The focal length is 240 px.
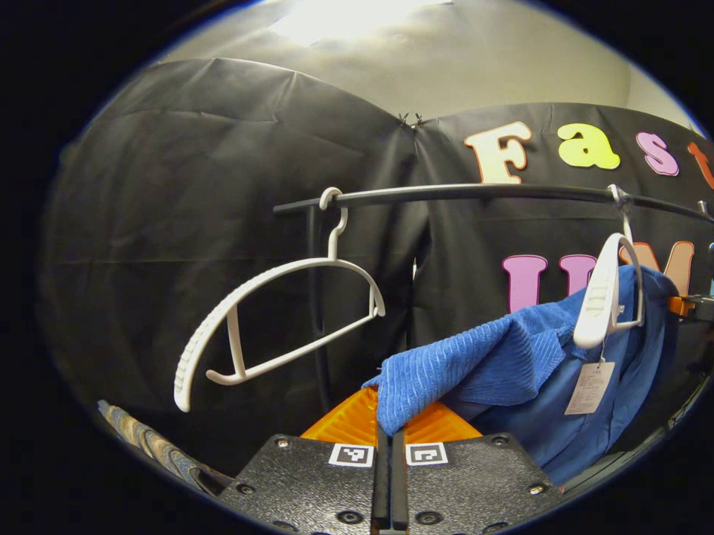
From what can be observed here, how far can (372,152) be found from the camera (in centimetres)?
76.9

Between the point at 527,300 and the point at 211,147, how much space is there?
3.154 feet

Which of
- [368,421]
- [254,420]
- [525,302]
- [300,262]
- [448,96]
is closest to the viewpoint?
[368,421]

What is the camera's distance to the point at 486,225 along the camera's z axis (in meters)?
0.721

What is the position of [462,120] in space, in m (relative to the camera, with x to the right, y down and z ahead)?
(0.451, -0.773, 0.807)

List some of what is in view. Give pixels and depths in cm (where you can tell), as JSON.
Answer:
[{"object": "black rail", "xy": [480, 193], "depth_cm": 20.1}, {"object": "paper tag", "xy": [587, 386]}, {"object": "blue ribbed garment", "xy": [510, 364]}, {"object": "empty white hanger", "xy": [272, 319]}]

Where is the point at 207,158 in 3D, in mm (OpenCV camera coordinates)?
(-324, -256, 379)

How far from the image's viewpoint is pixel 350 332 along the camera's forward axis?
66.9cm

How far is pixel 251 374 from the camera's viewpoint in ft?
0.470

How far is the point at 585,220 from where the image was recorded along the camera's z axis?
439mm

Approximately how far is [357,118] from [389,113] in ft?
0.927

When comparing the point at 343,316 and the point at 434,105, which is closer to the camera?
the point at 343,316

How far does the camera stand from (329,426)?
8.0 centimetres

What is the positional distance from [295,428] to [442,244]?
86.7 centimetres

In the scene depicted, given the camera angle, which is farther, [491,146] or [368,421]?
[491,146]

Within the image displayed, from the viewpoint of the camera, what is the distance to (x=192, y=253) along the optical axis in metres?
0.365

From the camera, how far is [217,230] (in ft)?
1.322

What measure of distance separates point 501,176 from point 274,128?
0.751m
